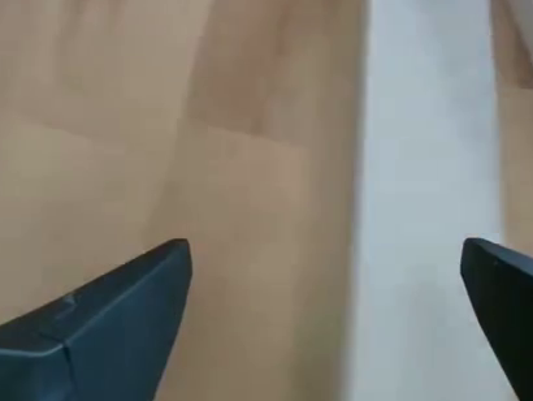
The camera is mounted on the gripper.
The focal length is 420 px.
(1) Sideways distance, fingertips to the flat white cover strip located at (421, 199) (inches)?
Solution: 1.4 inches to the right
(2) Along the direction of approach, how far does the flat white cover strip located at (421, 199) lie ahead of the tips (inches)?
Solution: 1.6 inches
